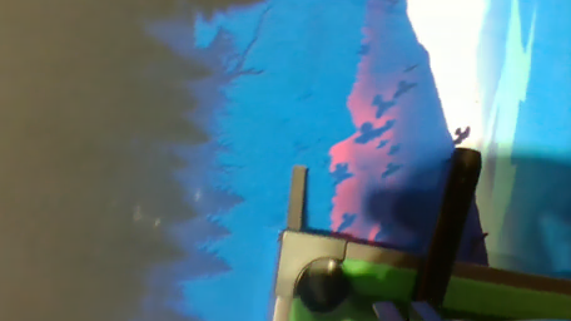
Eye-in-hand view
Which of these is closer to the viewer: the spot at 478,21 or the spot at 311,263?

The spot at 311,263

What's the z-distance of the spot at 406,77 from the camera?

42.3 centimetres

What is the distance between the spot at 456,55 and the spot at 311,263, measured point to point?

20.3 centimetres

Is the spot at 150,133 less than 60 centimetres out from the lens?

Yes

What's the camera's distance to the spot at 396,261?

33.5 centimetres

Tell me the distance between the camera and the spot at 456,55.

42.7 centimetres

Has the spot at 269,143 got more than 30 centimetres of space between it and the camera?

Yes

